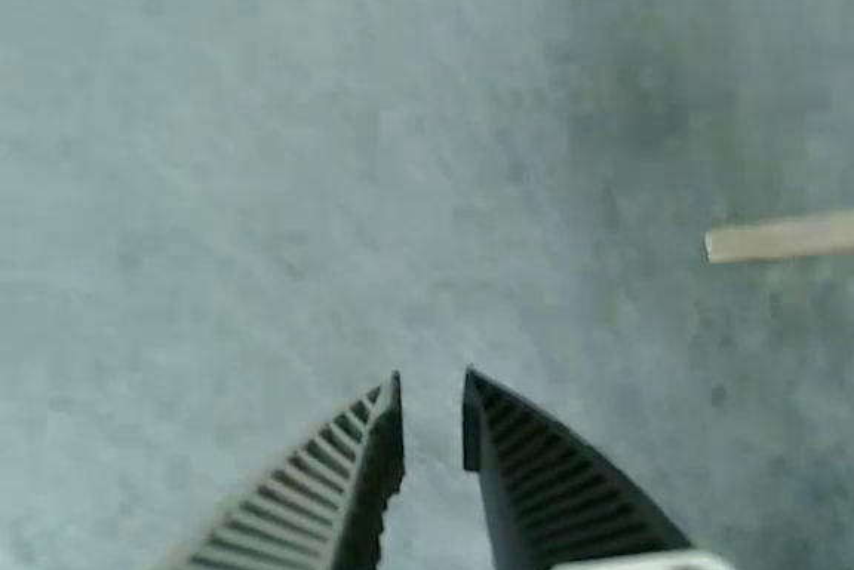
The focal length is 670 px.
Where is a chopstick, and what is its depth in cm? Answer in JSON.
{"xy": [831, 230], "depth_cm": 30.4}
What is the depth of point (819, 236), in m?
0.305
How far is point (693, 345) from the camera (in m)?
0.304
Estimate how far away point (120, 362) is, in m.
0.369
